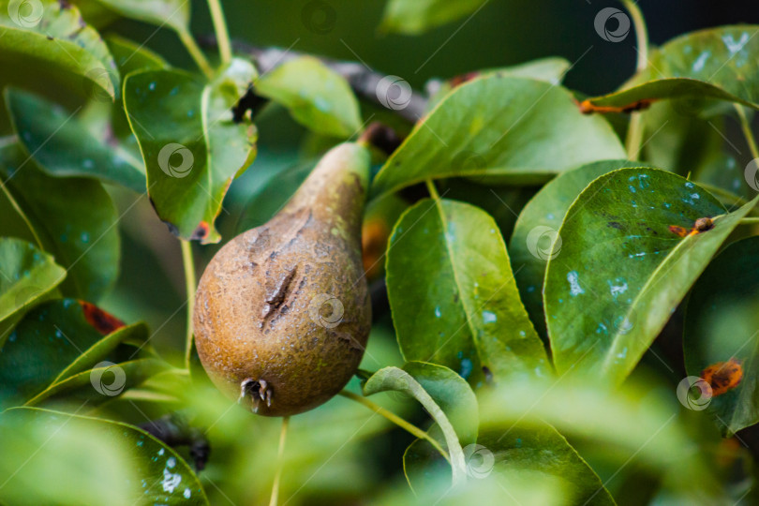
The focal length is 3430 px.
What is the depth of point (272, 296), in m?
0.910
